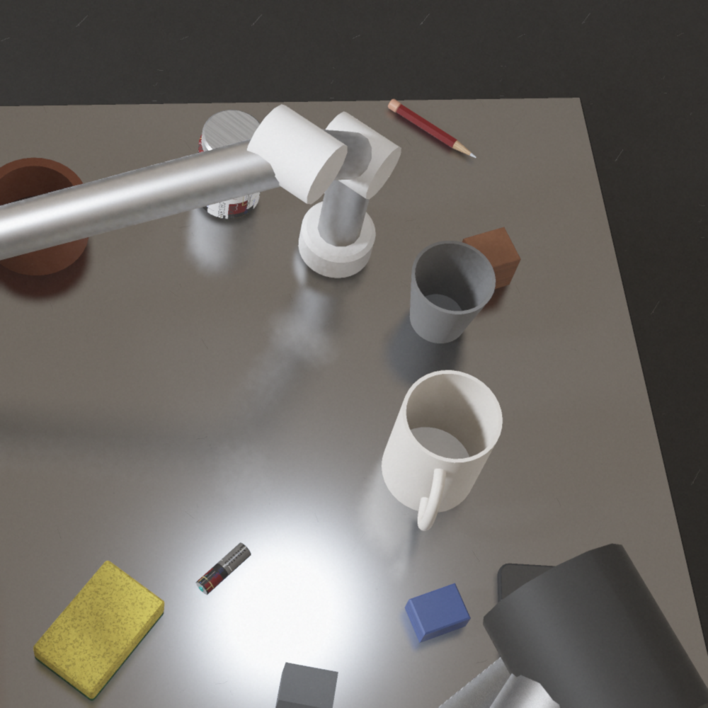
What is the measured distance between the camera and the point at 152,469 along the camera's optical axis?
4.169 ft

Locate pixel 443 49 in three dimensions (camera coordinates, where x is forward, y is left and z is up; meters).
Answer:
(2.351, -0.140, 0.476)

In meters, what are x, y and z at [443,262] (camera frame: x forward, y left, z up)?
(1.347, -0.080, 0.082)

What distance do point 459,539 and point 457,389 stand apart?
0.132 meters

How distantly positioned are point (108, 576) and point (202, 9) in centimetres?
133.4

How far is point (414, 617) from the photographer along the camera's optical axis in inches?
48.14

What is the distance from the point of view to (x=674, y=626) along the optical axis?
1.269 m

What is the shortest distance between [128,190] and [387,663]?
0.433m

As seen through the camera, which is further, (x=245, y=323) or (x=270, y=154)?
(x=245, y=323)

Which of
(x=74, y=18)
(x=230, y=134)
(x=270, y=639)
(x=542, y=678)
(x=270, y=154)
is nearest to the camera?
(x=542, y=678)

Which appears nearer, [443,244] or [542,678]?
[542,678]

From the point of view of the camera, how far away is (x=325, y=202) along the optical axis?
4.324 feet

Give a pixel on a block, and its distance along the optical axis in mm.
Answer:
(437, 612), 1221 mm

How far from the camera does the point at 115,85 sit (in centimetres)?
223.4

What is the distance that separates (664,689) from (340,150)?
1.614 feet

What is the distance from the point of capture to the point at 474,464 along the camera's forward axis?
120.5 cm

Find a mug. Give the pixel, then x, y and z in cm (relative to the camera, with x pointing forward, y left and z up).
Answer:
(447, 431), at (131.8, -8.2, -6.8)

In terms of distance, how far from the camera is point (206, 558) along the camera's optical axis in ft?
4.070

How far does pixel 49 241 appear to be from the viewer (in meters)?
1.131
